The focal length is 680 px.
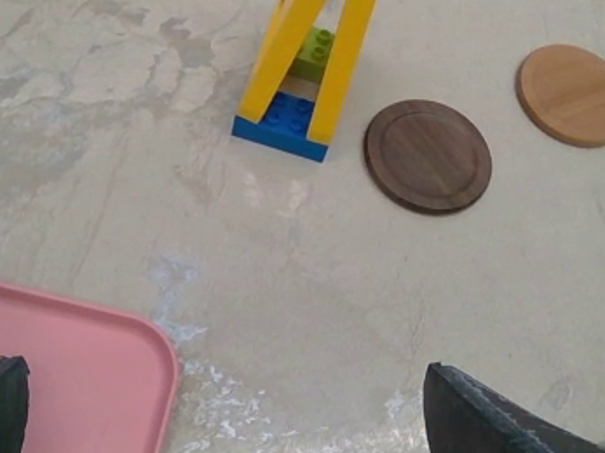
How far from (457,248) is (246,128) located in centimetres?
15.9

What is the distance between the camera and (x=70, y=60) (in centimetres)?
46.2

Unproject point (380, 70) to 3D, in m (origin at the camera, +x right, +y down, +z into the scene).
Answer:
(0.057, -0.113, 0.508)

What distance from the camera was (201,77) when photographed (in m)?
0.476

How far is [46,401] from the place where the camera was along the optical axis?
0.353 m

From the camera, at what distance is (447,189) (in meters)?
0.463

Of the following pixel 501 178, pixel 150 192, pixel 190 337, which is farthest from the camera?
pixel 501 178

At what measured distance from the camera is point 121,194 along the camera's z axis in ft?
1.386

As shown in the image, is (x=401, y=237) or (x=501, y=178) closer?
(x=401, y=237)

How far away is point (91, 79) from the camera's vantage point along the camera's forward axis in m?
0.458

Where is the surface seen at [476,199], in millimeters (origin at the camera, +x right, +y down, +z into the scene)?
(117, -18, 468)

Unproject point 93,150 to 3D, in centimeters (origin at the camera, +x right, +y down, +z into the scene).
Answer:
(-13.5, -4.9, 43.3)

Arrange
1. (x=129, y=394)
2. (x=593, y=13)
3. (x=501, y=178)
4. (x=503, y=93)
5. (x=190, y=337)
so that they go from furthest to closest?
1. (x=593, y=13)
2. (x=503, y=93)
3. (x=501, y=178)
4. (x=190, y=337)
5. (x=129, y=394)

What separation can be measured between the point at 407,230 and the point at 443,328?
0.068 m

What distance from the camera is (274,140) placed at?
1.484 ft

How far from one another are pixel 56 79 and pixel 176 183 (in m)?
0.113

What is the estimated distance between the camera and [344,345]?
40.4 centimetres

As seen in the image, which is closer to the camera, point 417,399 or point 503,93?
point 417,399

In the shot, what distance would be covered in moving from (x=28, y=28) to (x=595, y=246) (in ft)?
1.367

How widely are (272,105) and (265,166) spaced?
40 mm

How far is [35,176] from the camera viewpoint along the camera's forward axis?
416 millimetres

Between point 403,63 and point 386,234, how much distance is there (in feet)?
0.477
